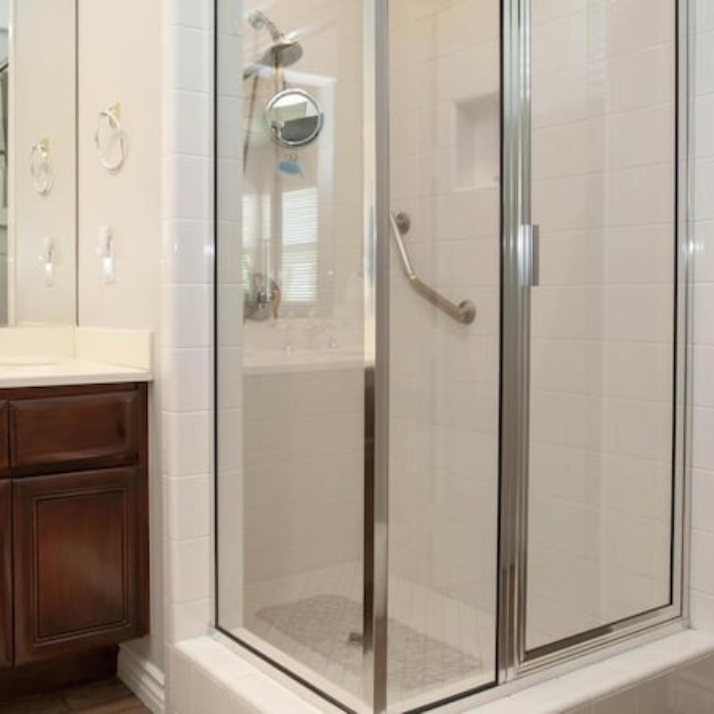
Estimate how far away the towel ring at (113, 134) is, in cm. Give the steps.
Edge pixels: (105, 108), (117, 172)
Real size: about 17.7 cm
Size in pixels = sqrt((117 - 105)^2 + (172 - 108)^2) = 65 px
Focal length: about 800 px
Distance = focal length * real size / size in pixels = 800 * 17.7 / 65 = 217.8 cm
